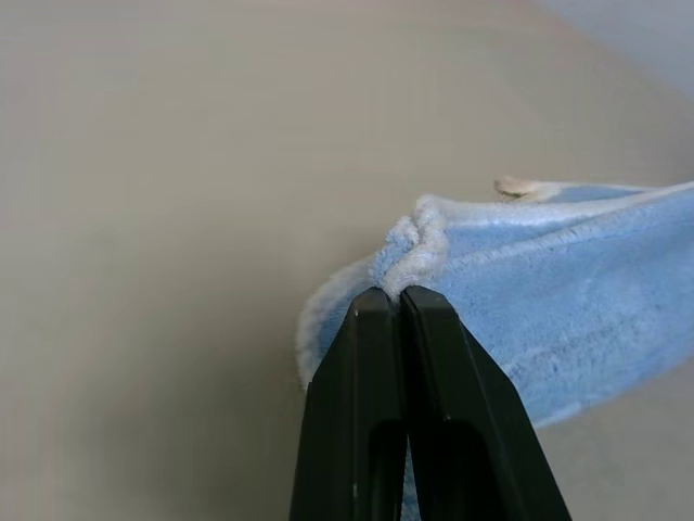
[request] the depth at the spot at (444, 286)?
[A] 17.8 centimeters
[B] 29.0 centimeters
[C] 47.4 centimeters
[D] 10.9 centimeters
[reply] D
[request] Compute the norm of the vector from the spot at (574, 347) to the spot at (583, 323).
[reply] 0.9 centimeters
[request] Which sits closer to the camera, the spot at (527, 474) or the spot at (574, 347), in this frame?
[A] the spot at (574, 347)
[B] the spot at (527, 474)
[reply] B
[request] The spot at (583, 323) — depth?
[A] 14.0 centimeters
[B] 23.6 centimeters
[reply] A
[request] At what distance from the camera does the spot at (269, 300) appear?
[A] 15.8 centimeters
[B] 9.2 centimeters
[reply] A
